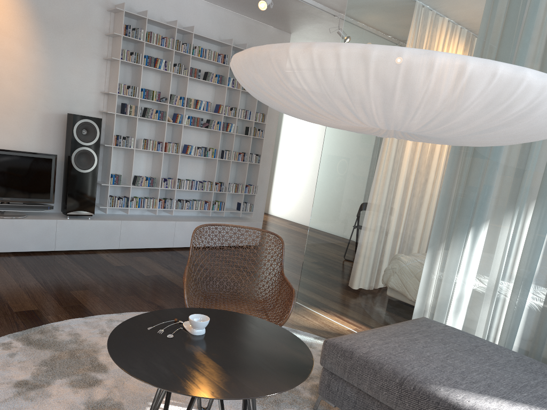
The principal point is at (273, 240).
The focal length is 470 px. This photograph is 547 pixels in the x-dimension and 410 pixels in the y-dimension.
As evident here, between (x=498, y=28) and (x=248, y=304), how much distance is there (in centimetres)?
239

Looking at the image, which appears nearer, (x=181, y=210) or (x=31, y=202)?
(x=31, y=202)

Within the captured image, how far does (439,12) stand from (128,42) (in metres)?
3.17

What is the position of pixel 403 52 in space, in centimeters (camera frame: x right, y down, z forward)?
(37, -54, 135)

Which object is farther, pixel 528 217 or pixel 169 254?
pixel 169 254

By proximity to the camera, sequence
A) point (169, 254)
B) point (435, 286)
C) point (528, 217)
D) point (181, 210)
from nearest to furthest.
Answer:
point (528, 217) < point (435, 286) < point (169, 254) < point (181, 210)

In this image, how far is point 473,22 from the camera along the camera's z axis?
2.97 metres

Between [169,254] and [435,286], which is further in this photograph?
[169,254]

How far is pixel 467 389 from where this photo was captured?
201 cm

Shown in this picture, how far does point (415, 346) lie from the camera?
2.39m

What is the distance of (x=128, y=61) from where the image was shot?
4.72 meters

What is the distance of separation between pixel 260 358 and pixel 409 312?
1755 mm

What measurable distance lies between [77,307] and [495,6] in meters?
3.37

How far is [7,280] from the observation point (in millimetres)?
3662

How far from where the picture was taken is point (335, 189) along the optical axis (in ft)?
12.6

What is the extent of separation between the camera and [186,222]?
5.44 m

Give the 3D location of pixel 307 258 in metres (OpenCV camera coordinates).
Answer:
(0.30, 0.15, 4.09)

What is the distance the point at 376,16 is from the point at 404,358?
2580mm

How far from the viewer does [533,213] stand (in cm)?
273

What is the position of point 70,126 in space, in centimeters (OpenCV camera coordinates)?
(-191, -107, 443)

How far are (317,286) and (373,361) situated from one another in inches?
71.2

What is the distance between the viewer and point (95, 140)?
15.0ft

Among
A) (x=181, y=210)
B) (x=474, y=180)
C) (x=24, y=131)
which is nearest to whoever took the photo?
(x=474, y=180)
